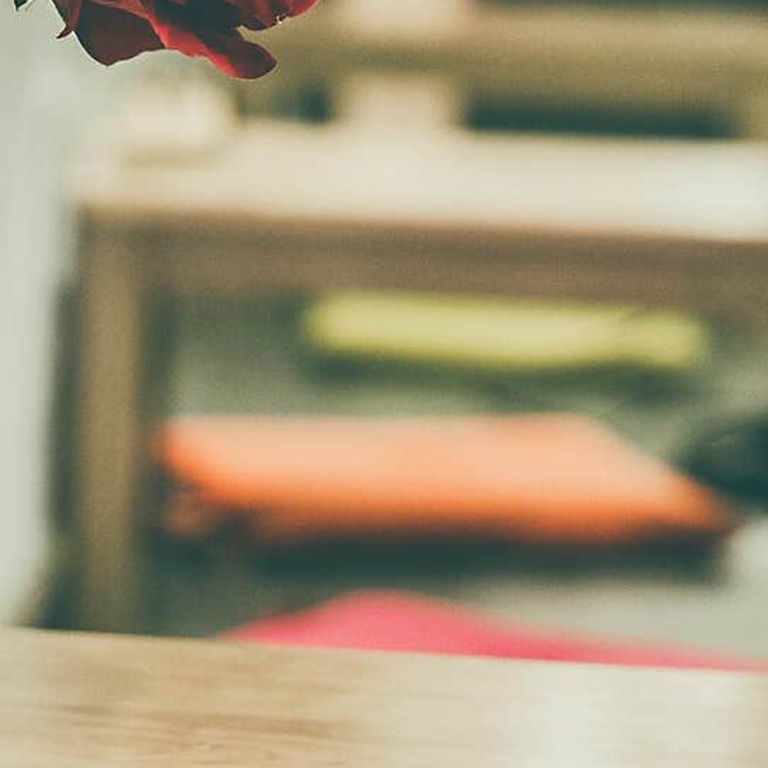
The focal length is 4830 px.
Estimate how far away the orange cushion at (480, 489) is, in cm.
247.3
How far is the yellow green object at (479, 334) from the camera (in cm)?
320.5
